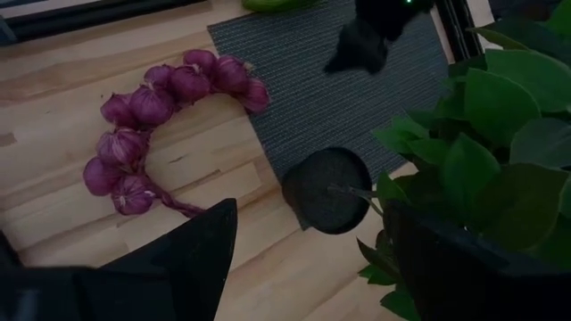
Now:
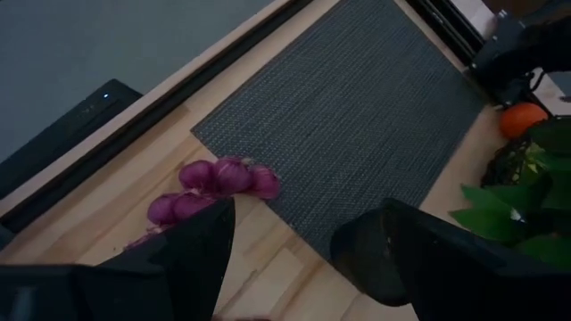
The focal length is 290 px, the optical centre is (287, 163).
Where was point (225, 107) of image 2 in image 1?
[245, 21]
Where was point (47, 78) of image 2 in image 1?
out of view
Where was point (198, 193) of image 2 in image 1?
[197, 70]
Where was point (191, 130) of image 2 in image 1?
[208, 26]
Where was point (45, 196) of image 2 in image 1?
[55, 20]
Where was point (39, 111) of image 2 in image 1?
out of view
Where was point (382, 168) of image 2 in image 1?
[359, 135]
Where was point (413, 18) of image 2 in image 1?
[436, 23]
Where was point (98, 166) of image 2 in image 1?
[114, 18]
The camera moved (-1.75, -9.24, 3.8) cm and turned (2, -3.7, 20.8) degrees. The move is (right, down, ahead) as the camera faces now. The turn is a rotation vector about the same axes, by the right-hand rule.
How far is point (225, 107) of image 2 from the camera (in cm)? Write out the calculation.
In image 1: (245, 21)
Lens distortion: small
Corrected for the turn = (245, 21) rotated by (-2, 3.7, -20.8) degrees = (220, 55)
Shift in y = 55 − 107 = -52 px
Pixels from centre = 55 − 163 = -108 px
Depth = (focal length × move down − pixels from centre × move ahead) / shift = (290 × (-9.24) − (-108) × 3.8) / (-52) = (-2679.6 − (-410.4)) / (-52) = -2269.2 / (-52) = 43.6 cm
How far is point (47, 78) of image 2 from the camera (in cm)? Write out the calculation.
In image 1: out of view, so can't triangulate
Estimated depth ≈ 114.0 cm
